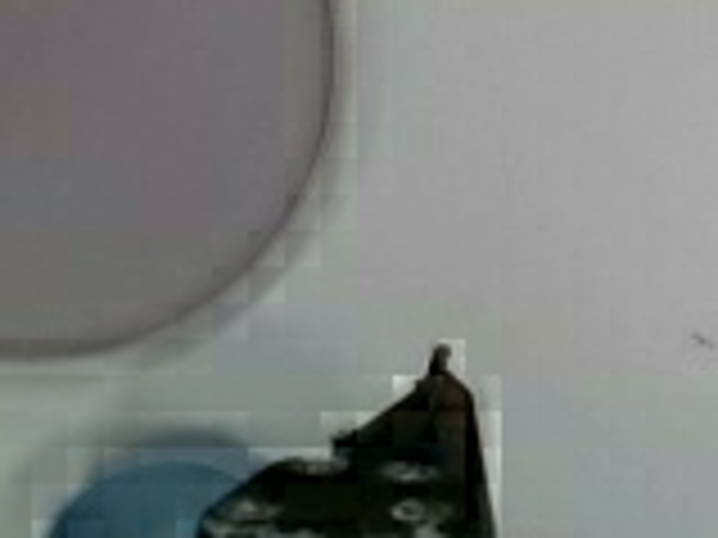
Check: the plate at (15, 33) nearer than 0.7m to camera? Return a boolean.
true
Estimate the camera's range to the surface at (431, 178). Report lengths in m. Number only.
0.540
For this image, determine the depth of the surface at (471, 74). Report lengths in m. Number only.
0.538
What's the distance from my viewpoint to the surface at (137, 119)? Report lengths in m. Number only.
0.528
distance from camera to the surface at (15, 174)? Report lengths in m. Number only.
0.531
